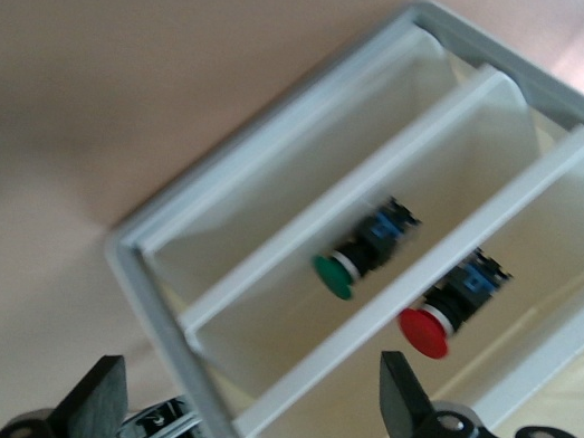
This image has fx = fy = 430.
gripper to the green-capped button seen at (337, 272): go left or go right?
Right

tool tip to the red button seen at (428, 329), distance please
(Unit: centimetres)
Approx. 14.7 cm

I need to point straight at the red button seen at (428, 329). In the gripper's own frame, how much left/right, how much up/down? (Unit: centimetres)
Right: 10.1 cm, down: 2.8 cm

